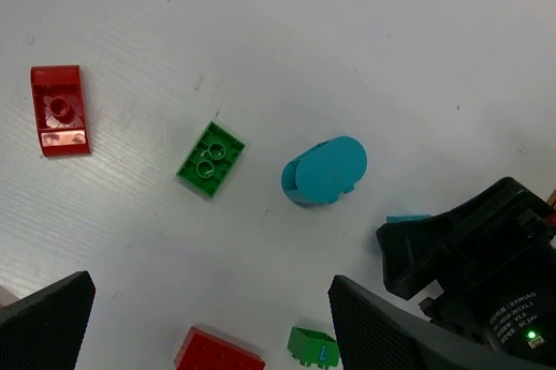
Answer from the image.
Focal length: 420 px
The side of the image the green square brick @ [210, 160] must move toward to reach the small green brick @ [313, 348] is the right.
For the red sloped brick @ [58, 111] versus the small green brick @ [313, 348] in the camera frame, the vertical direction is up.
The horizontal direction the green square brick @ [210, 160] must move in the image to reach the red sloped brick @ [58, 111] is left.
